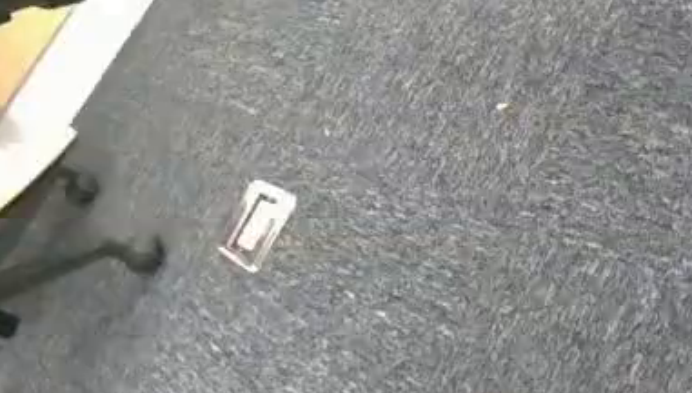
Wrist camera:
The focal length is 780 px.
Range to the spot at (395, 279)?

It's 0.78 metres away.

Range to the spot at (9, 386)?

It's 1.23 metres away.

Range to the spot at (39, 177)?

It's 1.26 metres away.

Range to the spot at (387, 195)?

It's 0.83 metres away.

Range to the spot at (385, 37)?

It's 0.95 metres away.

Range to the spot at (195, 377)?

It's 0.93 metres away.

